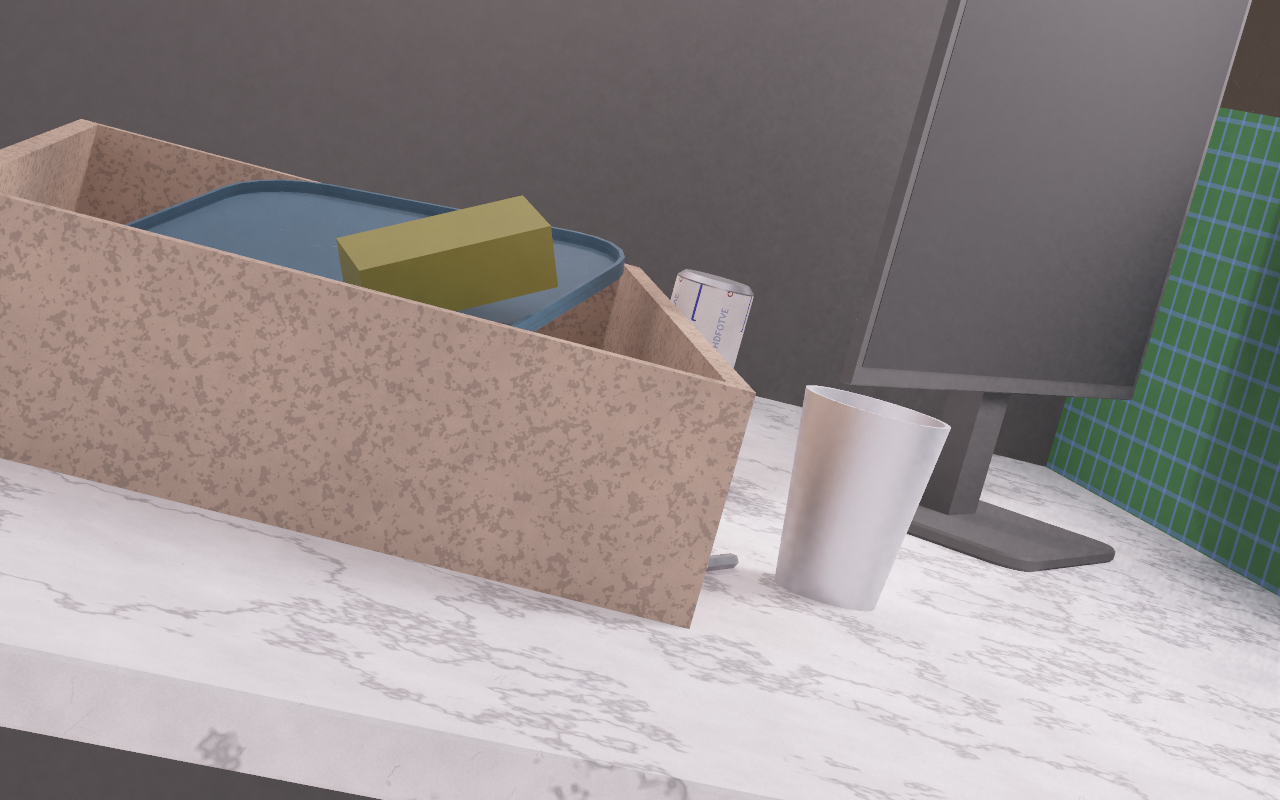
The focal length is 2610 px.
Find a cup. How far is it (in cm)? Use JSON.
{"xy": [853, 494], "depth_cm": 142.1}
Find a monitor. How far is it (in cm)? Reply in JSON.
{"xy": [1037, 230], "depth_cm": 180.3}
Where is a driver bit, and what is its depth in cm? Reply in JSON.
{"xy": [722, 562], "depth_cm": 144.7}
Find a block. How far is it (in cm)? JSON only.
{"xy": [456, 256], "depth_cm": 145.8}
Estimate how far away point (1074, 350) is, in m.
1.948
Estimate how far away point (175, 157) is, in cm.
179.2
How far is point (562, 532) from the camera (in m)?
1.258
